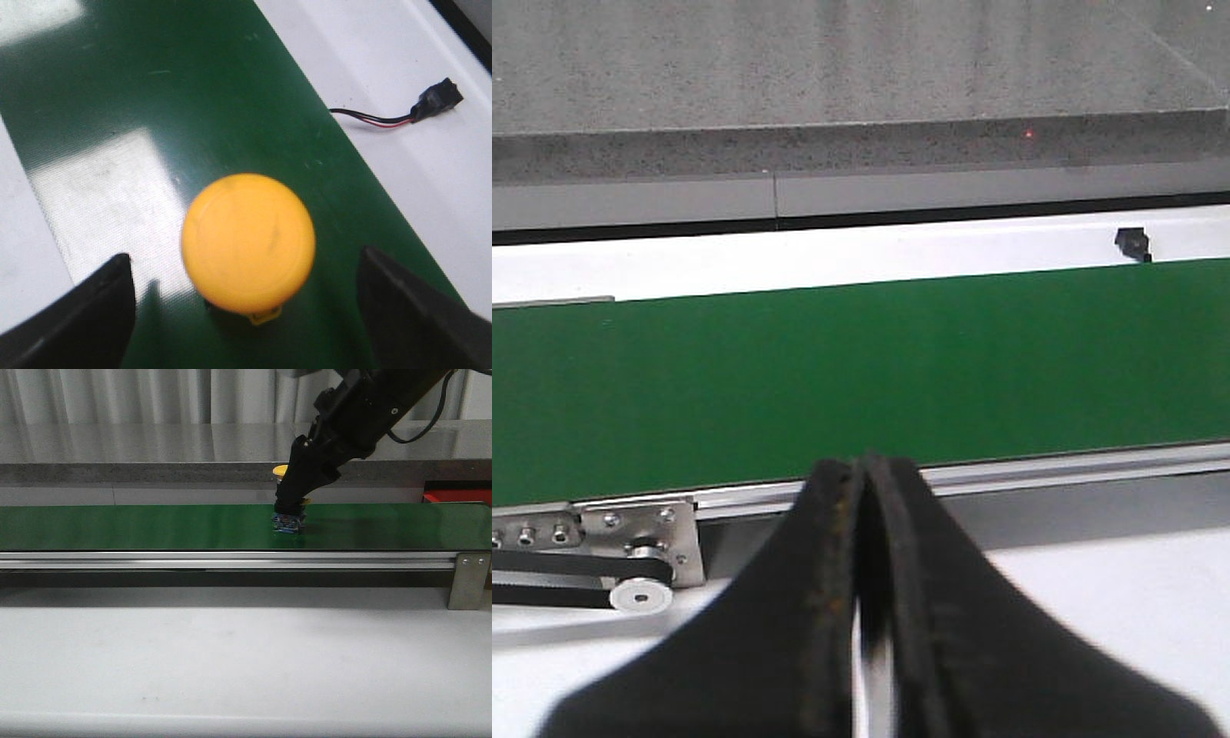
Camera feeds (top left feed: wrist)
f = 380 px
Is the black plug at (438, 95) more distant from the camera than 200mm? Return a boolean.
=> true
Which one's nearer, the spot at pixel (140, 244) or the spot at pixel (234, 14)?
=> the spot at pixel (140, 244)
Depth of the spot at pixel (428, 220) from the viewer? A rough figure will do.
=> 263mm
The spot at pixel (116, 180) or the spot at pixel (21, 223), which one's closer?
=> the spot at pixel (116, 180)
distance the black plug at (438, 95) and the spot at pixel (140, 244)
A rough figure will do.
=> 237mm
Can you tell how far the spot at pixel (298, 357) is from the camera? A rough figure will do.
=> 165mm
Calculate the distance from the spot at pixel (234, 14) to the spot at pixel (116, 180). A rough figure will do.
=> 115mm
